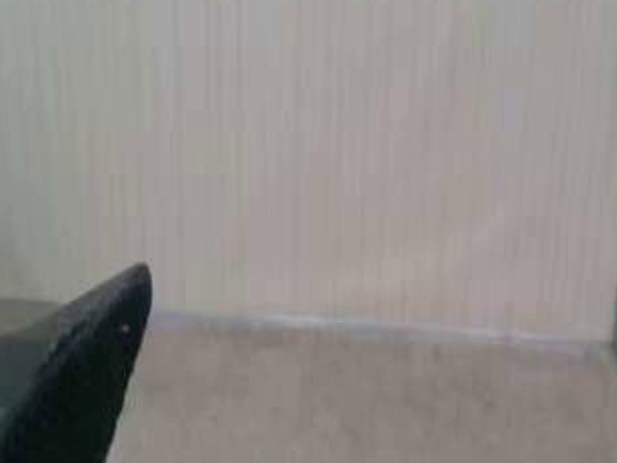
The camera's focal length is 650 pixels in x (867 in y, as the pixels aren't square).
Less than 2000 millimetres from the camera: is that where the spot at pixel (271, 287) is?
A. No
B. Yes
B. Yes
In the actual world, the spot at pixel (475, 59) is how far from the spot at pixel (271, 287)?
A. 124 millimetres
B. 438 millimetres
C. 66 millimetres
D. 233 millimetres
B. 438 millimetres
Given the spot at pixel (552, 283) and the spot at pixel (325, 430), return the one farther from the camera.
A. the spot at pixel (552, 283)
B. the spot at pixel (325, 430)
A. the spot at pixel (552, 283)
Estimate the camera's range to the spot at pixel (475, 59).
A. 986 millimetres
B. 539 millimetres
A. 986 millimetres
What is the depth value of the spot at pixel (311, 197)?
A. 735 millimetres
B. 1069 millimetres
B. 1069 millimetres
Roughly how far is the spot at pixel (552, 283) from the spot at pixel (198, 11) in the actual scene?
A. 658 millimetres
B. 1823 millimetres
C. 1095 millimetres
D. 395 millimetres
A. 658 millimetres
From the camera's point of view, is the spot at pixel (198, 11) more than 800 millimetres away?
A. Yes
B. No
A. Yes
